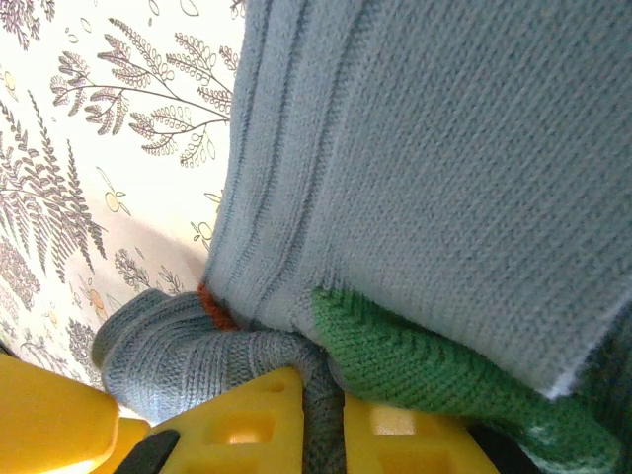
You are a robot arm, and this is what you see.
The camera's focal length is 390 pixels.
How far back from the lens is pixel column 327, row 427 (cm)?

7.6 cm

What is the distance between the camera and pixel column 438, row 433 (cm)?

6.1 cm

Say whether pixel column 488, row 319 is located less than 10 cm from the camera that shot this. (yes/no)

yes

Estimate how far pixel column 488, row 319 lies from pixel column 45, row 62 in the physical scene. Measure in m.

0.162 m

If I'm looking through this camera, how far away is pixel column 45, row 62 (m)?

0.135 m

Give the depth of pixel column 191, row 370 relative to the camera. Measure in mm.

95 mm

